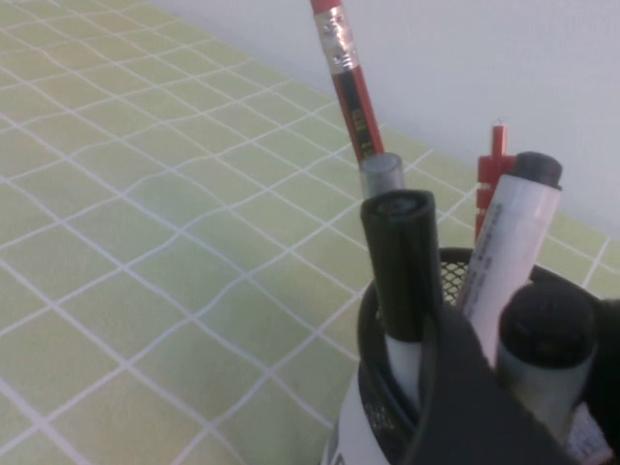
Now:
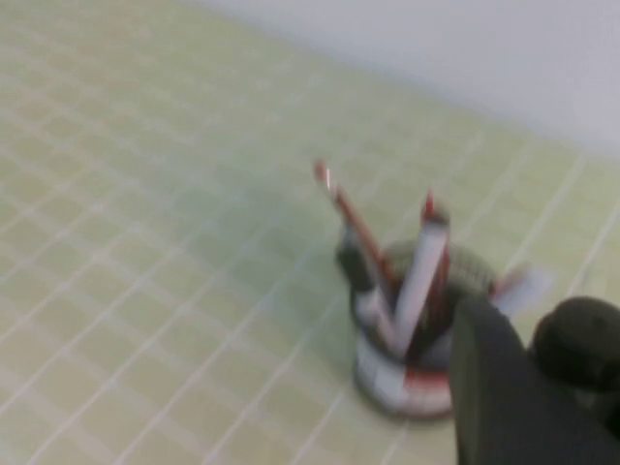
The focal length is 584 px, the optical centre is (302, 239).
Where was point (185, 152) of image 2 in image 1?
[68, 137]
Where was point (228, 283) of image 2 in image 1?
[79, 321]
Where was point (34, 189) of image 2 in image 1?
out of view
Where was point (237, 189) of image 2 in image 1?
[136, 194]
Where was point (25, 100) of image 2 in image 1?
out of view
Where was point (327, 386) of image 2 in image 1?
out of view
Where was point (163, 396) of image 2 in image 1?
out of view
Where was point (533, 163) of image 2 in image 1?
[553, 246]
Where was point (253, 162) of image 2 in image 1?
[168, 168]
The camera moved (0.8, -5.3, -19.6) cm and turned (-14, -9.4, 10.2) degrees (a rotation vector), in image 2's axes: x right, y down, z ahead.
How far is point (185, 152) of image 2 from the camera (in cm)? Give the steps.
In image 1: (68, 137)
Lens distortion: small
With the camera's turn undone = (68, 137) rotated by (14, 9.4, -10.2) degrees = (135, 28)
Shift in y = 28 - 152 = -124 px
Pixels from centre = 28 - 239 = -211 px
Depth = (focal length * move down - pixels from centre * move ahead) / shift = (584 * (-5.3) - (-211) * (-19.6)) / (-124) = (-3095.2 - 4135.6) / (-124) = -7230.8 / (-124) = 58.3 cm
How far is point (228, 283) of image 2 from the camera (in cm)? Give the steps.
In image 1: (79, 321)
Lens distortion: small
With the camera's turn undone = (79, 321) rotated by (14, 9.4, -10.2) degrees = (189, 205)
Shift in y = 205 - 283 = -78 px
Pixels from centre = 205 - 239 = -34 px
Depth = (focal length * move down - pixels from centre * move ahead) / shift = (584 * (-5.3) - (-34) * (-19.6)) / (-78) = (-3095.2 - 666.4) / (-78) = -3761.6 / (-78) = 48.2 cm
